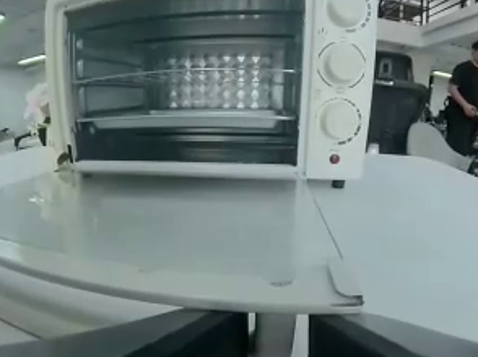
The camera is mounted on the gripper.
To pick up the dial @ (342, 120), how wide is it across? [millimeters] Number only. 47
